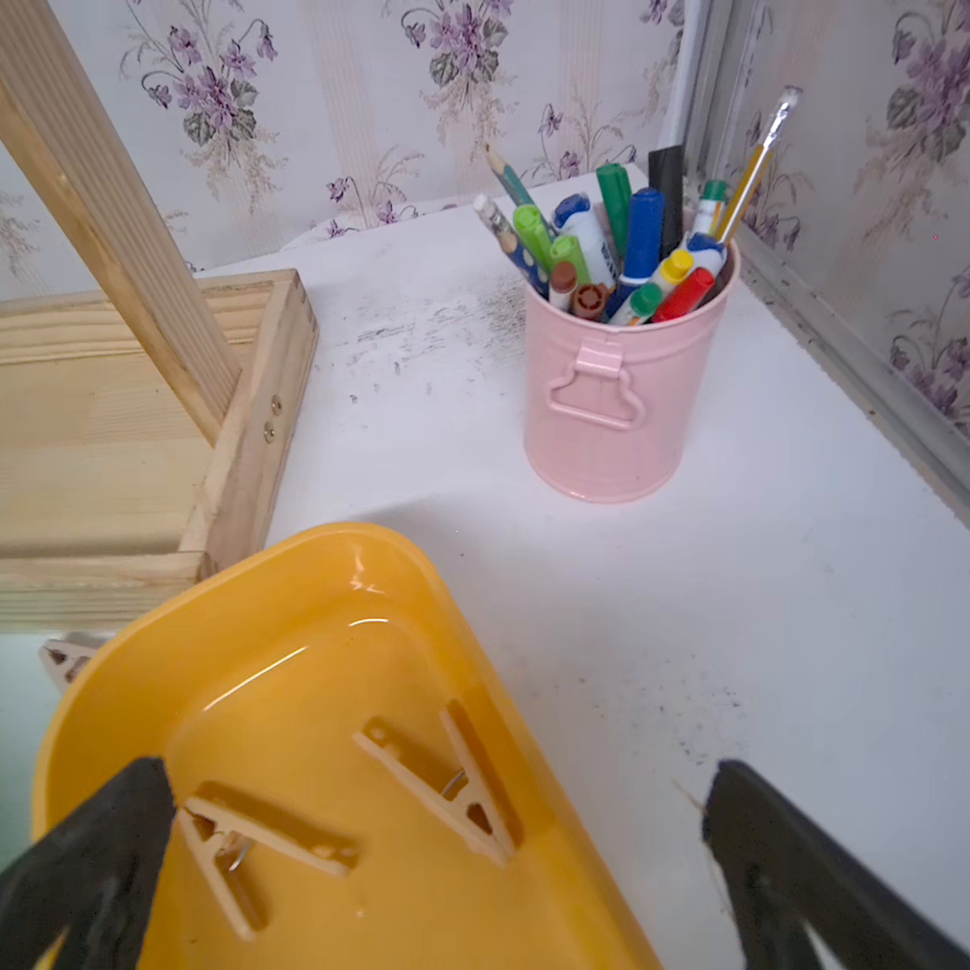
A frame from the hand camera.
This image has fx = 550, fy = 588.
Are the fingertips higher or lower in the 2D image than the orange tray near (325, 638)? Lower.
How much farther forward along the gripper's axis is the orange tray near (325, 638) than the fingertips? 5.9in.
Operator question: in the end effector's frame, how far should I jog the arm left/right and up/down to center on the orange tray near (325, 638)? 2.2in to the left; 4.0in down.
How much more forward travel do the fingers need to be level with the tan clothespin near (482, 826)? 3.0in.
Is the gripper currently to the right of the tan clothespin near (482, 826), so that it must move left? No.
